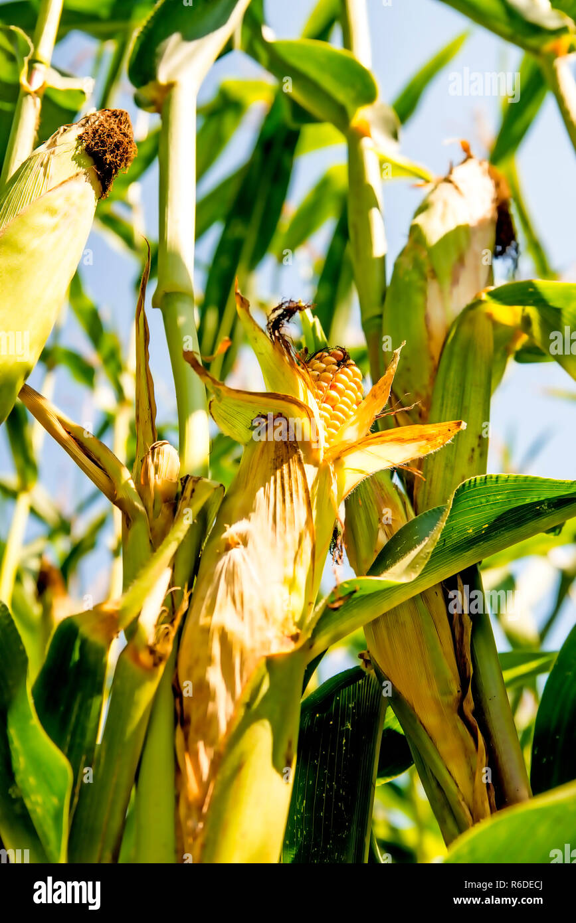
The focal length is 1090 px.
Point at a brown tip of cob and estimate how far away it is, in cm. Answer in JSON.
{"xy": [109, 144], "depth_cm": 49.7}
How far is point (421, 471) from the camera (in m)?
0.572
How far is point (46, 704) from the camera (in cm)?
43.7
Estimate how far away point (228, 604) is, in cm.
43.4
